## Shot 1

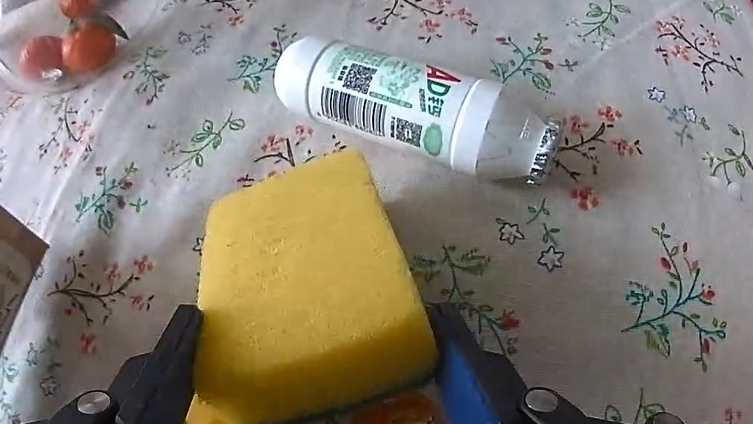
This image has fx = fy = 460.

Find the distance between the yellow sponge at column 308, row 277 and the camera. 11.7 centimetres
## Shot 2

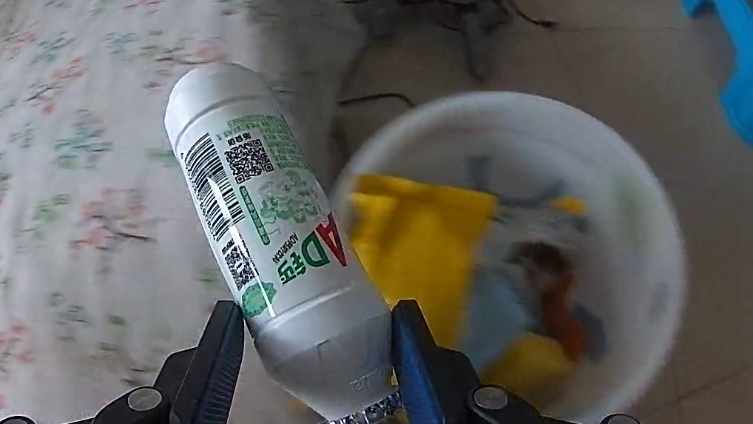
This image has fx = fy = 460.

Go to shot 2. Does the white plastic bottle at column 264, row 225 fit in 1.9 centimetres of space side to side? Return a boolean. False
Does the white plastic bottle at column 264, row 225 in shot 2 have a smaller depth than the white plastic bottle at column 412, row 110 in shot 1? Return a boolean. True
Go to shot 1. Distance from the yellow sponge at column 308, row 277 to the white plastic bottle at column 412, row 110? 7.2 centimetres
